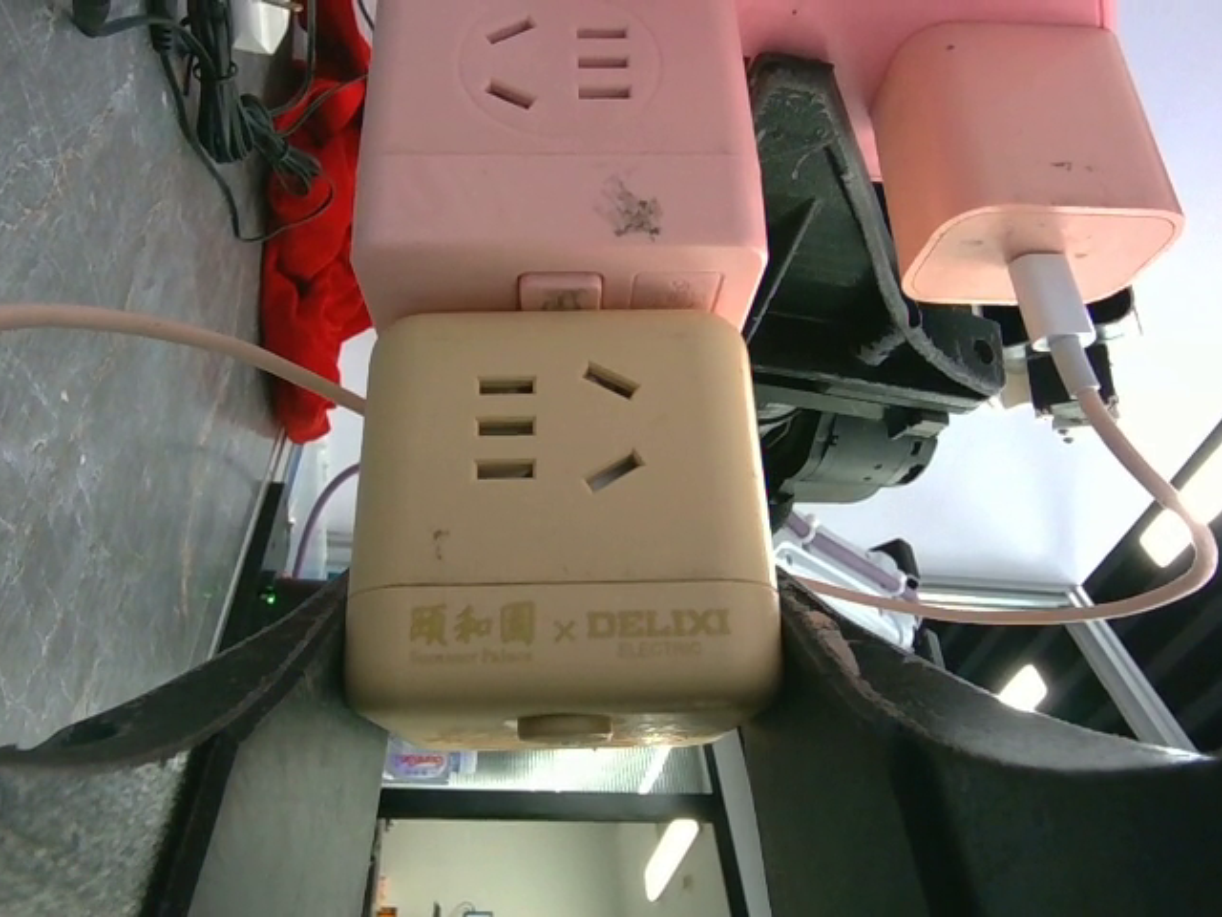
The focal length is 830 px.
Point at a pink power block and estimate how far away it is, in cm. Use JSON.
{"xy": [560, 191], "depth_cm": 12.3}
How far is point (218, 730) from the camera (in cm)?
7.2
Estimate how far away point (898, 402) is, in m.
0.24
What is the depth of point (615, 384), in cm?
12.0
